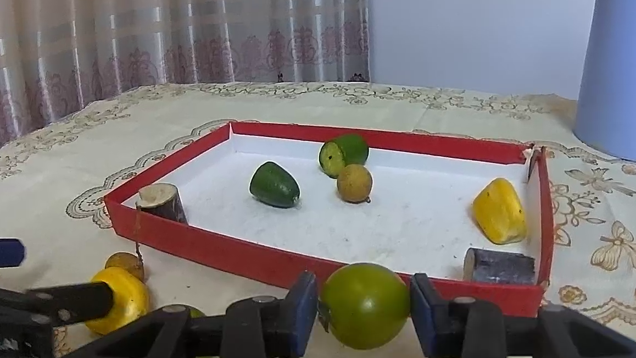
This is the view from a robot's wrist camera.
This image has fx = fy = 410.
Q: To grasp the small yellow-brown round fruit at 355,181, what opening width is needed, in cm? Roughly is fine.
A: That'd be about 3 cm.
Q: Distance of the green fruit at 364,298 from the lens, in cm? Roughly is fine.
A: Estimated at 12 cm.
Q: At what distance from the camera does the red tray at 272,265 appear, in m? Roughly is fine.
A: That's 0.23 m.
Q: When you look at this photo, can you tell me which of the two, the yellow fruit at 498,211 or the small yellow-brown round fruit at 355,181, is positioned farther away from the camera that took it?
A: That would be the small yellow-brown round fruit.
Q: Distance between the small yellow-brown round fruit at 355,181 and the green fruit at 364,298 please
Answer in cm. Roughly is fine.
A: Approximately 20 cm.
